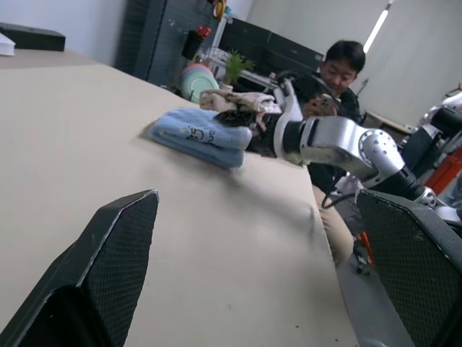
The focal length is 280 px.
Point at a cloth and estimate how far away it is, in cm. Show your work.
Pixel: (188, 130)
Opposite edges: (160, 117), (244, 149)
Size in pixels = √((244 - 160)² + (149 - 117)²) = 90 px
Real size ≈ 15.4 cm
Distance = focal length × real size / size in pixels = 280 × 15.4 / 90 = 47.9 cm
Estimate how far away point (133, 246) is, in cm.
8.0
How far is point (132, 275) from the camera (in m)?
0.078
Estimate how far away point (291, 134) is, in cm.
41.0
